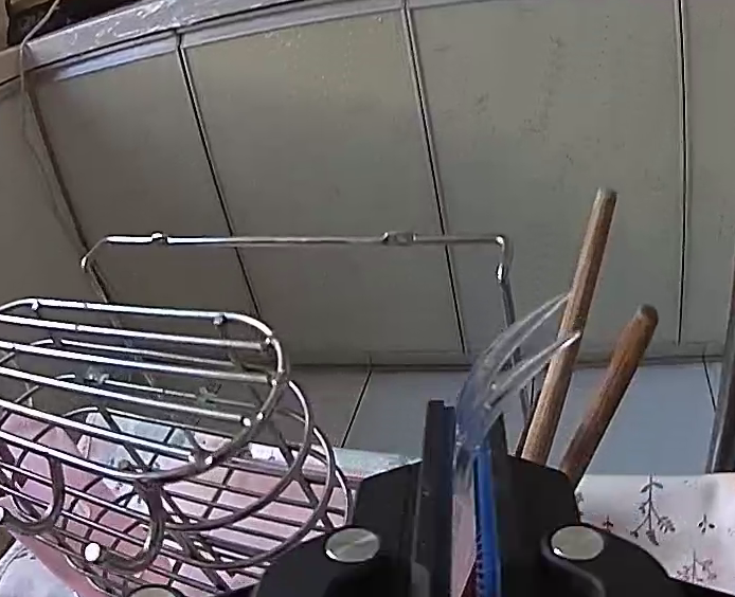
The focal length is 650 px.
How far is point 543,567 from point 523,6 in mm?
892

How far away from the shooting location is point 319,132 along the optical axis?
1026 millimetres

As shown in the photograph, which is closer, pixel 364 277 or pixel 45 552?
pixel 45 552

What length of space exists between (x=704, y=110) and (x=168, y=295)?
106.9cm

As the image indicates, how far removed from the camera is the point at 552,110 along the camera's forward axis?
90.3cm

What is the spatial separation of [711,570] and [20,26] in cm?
155.7

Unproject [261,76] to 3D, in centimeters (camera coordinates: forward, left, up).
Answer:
(99.7, 17.8, 35.1)

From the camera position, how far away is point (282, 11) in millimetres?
925

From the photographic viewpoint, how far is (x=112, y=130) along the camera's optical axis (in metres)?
1.129

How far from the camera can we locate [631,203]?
0.952m

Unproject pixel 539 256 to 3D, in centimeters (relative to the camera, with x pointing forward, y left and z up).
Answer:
(105.1, -28.4, 6.8)

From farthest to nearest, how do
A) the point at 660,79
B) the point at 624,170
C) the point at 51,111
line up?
1. the point at 51,111
2. the point at 624,170
3. the point at 660,79

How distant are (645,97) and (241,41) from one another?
2.064ft

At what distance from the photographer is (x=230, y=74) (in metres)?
1.008

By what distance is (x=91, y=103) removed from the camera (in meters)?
1.108

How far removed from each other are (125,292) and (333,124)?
0.648 meters

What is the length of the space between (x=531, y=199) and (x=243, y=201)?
502mm

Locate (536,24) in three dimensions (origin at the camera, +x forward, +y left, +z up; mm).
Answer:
(838, -231, 385)

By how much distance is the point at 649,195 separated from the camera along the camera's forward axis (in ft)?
3.063

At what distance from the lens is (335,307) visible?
48.38 inches

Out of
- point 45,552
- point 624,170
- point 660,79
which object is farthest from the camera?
point 624,170

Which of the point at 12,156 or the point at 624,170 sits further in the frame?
the point at 12,156

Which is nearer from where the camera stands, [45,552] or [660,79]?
[45,552]
